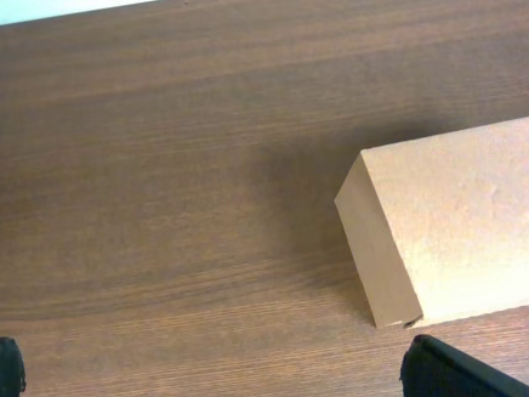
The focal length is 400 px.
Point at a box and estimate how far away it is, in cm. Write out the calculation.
Location: (473, 204)
Endpoints: (464, 130), (500, 309)
Span in pixels = √((500 − 464)² + (309 − 130)²) = 183 px
Physical span ≈ 14.2 cm
Distance = focal length × physical span / span in pixels = 400 × 14.2 / 183 = 31.0 cm
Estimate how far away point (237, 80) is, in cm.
47.9
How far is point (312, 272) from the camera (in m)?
0.38
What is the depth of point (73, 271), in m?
0.40
